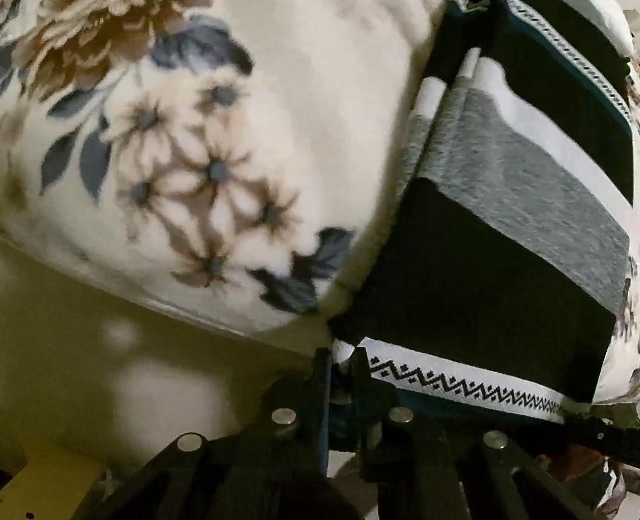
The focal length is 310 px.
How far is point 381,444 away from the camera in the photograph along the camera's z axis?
6.6 cm

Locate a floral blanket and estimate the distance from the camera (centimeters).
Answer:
(176, 128), 12.0 centimeters

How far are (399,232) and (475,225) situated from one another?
42 millimetres

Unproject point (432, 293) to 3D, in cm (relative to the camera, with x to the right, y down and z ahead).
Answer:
(5.2, 1.5, 13.2)

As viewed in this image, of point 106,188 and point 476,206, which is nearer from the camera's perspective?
point 106,188

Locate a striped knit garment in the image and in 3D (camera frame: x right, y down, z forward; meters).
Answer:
(499, 218), at (0.095, -0.024, 0.141)

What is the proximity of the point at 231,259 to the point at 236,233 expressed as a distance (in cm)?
1.2

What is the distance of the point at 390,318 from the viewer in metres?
0.131

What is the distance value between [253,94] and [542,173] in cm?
17.7

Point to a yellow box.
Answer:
(37,500)

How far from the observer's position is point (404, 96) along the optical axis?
14.9 centimetres

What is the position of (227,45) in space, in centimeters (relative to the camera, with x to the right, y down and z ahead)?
(-5.1, -11.5, 12.8)

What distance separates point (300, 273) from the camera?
13.6 centimetres

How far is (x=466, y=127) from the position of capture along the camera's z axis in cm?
13.8

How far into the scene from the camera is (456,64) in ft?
0.461

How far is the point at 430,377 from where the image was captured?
0.132 m

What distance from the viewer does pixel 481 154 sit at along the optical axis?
140 millimetres

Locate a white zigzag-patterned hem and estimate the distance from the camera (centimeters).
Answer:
[464, 386], 13.3 centimeters

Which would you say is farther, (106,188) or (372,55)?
(372,55)

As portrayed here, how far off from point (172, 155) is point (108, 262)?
0.203 feet
